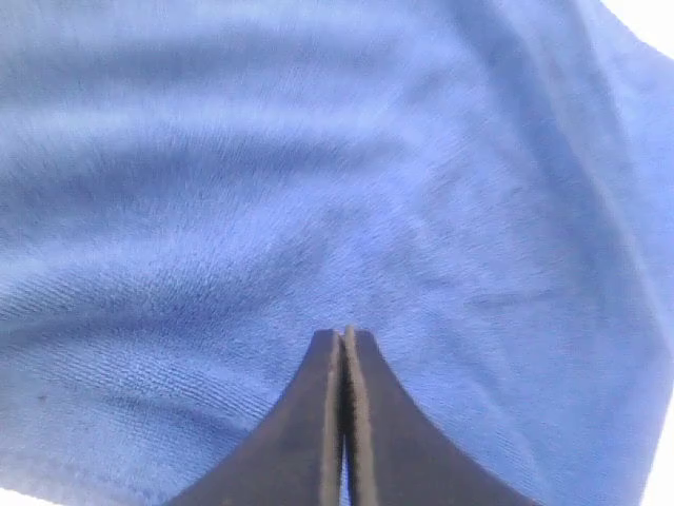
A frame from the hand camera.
the surface at 613,337/the surface at 378,324 farther from lens = The surface at 613,337.
the surface at 345,93 depth value = 19.7 cm.
Distance (the surface at 612,265, the surface at 613,337) = 3.2 cm.
